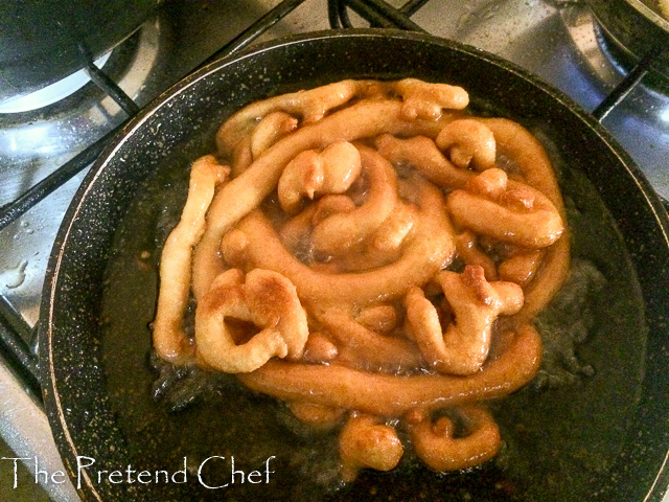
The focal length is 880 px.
Q: 9 centimetres wide hole, the fried dough swirl pass or not
Return a boolean.
A: false
Q: The fried dough swirl is how far from the camera? A rough figure will do. Write numbers in words.
A: thirty-five centimetres
